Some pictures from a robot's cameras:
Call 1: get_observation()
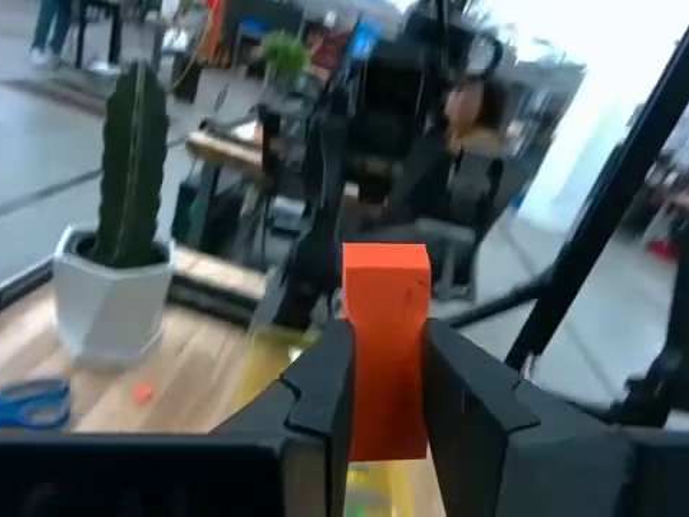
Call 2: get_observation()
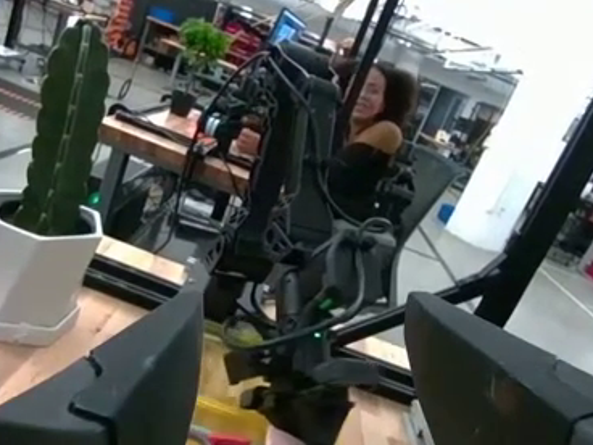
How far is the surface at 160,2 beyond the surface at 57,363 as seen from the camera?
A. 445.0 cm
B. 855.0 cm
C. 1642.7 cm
A
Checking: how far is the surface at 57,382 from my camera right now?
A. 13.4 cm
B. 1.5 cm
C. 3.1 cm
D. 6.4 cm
D
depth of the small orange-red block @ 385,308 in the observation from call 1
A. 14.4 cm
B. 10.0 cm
B
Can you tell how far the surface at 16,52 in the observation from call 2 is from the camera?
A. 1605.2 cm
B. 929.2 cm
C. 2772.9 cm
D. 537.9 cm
D
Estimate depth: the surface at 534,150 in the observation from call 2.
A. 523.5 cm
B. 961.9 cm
A
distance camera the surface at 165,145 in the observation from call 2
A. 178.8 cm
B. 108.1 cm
A
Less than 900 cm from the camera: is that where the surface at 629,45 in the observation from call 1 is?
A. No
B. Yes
B
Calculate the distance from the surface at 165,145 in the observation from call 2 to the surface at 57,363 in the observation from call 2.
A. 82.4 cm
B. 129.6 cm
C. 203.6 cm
B
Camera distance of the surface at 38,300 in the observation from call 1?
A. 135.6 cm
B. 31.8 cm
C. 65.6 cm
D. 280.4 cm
C
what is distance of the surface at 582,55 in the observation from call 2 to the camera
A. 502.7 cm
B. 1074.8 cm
A
